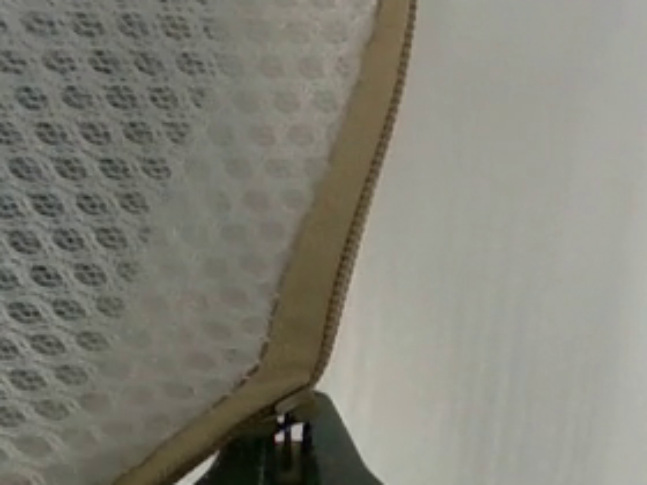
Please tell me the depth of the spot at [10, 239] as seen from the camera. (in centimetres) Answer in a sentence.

Looking through the camera, the spot at [10, 239] is about 10.7 cm away.

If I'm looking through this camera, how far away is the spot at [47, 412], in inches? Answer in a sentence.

Seen from the camera, the spot at [47, 412] lies at a depth of 4.3 in.

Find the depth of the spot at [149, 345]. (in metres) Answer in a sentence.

The estimated depth of the spot at [149, 345] from the camera is 0.115 m.

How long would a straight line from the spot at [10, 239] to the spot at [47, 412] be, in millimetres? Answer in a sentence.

The Euclidean distance from the spot at [10, 239] to the spot at [47, 412] measures 22 mm.

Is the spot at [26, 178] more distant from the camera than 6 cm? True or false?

true

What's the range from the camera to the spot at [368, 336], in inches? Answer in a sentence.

Measured from the camera, the spot at [368, 336] is 8.1 in away.

